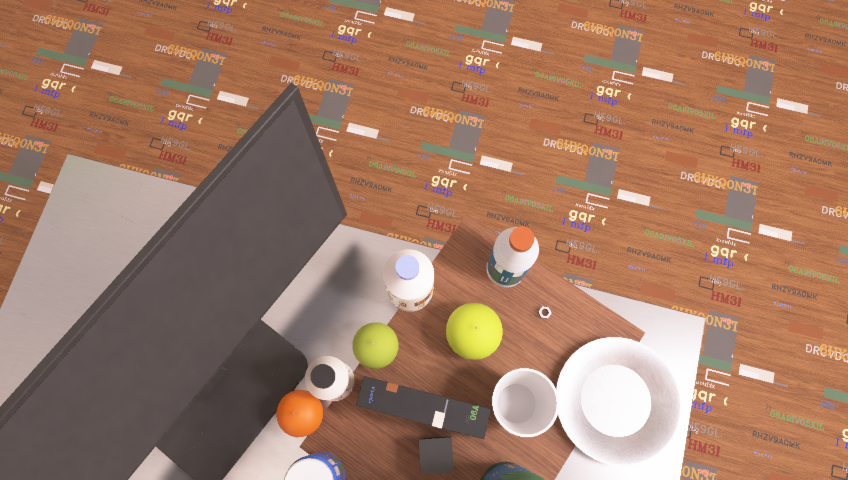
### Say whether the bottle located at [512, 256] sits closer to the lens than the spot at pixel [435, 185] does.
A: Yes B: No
A: Yes

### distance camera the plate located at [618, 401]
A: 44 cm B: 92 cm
B: 92 cm

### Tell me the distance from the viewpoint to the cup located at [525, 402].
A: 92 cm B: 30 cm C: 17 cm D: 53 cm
A: 92 cm

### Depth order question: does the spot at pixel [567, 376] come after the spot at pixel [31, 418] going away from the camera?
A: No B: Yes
B: Yes

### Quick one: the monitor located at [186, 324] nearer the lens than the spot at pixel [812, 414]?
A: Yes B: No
A: Yes

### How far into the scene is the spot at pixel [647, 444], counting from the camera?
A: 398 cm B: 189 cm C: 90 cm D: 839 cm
C: 90 cm

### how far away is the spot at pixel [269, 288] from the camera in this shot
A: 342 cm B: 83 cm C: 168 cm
B: 83 cm

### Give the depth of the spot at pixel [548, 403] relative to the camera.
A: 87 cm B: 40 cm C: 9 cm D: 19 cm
A: 87 cm

